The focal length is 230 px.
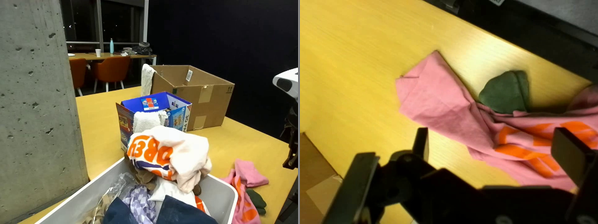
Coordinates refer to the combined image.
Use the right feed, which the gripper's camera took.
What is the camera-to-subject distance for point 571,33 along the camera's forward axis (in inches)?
39.98

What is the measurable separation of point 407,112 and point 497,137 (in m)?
0.191

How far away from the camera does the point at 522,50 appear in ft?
1.185

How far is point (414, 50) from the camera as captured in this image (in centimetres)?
42.6

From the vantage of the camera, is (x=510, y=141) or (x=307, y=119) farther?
(x=307, y=119)

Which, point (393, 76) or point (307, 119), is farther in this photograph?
point (307, 119)

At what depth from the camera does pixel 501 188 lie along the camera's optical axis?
0.097 m

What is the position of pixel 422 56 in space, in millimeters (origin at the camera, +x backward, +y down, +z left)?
(-422, -102, 49)

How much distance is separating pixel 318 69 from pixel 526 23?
0.947 metres

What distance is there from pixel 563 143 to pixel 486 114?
0.737 feet

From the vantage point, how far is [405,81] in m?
0.424

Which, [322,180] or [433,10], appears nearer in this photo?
[433,10]

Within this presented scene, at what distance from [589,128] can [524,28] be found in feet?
3.096

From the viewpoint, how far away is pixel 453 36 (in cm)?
39.2

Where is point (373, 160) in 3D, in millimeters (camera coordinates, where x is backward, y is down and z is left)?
(-111, 24, 36)

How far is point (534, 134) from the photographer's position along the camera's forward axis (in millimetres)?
324

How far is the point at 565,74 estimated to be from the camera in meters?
0.346
